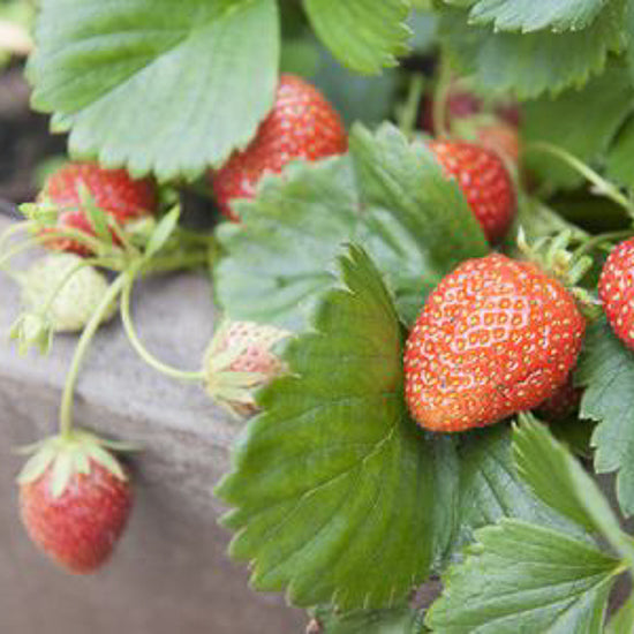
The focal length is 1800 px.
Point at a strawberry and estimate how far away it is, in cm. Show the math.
Location: (490, 344)
Edges: (412, 413), (559, 284)
Size in pixels = sqrt((559 - 412)**2 + (413 - 284)**2) = 196 px
True size ~ 3.7 cm
Depth = focal length * true size / size in pixels = 1800 * 3.7 / 196 = 34.0 cm
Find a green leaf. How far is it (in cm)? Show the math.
Location: (338, 461)
Edges: (327, 603), (355, 247)
Size in pixels = sqrt((355 - 327)**2 + (603 - 247)**2) = 357 px
True size ~ 6.6 cm
Depth = focal length * true size / size in pixels = 1800 * 6.6 / 357 = 33.3 cm
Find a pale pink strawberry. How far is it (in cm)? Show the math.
Location: (242, 363)
Edges: (224, 406), (258, 324)
Size in pixels = sqrt((258 - 224)**2 + (406 - 324)**2) = 89 px
True size ~ 1.8 cm
Depth = focal length * true size / size in pixels = 1800 * 1.8 / 89 = 36.4 cm
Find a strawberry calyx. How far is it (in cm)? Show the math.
Location: (69, 459)
Edges: (22, 468), (133, 448)
Size in pixels = sqrt((133 - 22)**2 + (468 - 448)**2) = 113 px
True size ~ 2.4 cm
Depth = focal length * true size / size in pixels = 1800 * 2.4 / 113 = 38.2 cm
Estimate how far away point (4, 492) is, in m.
0.457
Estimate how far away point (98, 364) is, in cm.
39.6
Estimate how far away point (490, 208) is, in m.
0.400
